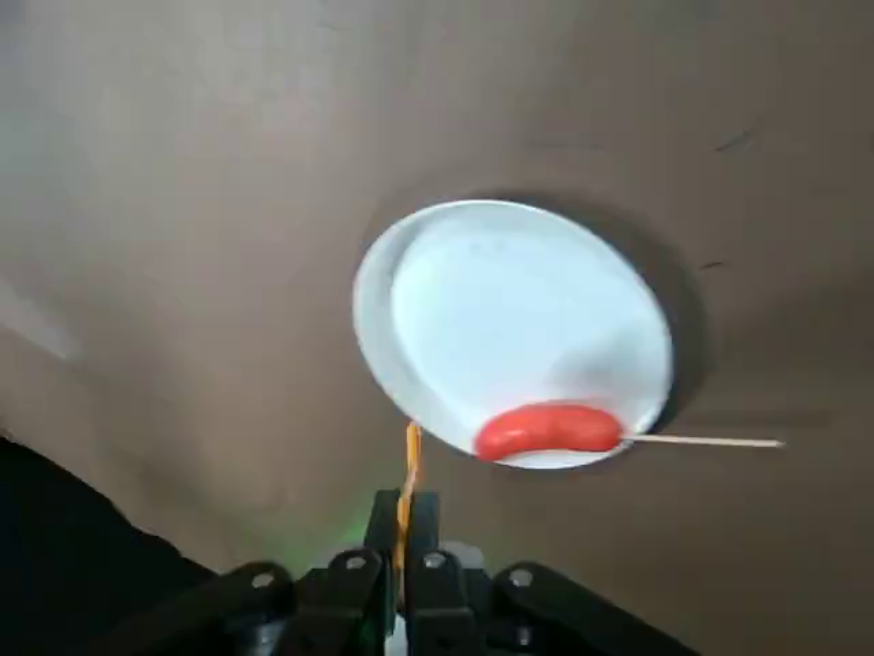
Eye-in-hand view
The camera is 9.9 inches above the work surface.
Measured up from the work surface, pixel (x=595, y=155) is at 0.0 inches.
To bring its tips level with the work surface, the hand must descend 6.6 inches.
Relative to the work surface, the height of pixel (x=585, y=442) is 1.1 inches.
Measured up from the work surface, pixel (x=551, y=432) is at 1.0 inches.
